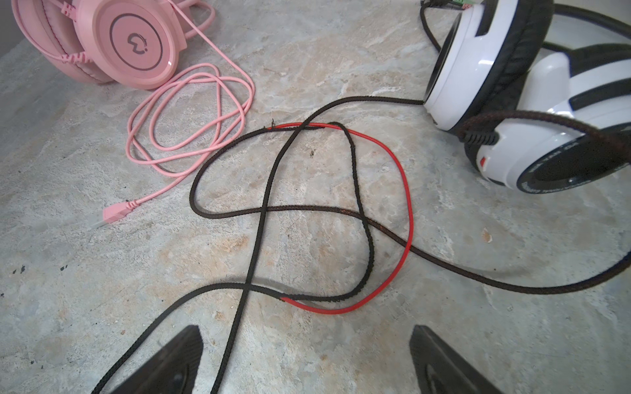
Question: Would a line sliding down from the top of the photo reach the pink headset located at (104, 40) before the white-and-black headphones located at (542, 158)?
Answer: Yes

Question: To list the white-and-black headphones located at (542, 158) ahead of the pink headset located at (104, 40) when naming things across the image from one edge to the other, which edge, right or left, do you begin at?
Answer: Right

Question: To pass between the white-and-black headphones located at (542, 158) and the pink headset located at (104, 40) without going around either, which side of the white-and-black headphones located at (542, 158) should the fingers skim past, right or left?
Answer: Left

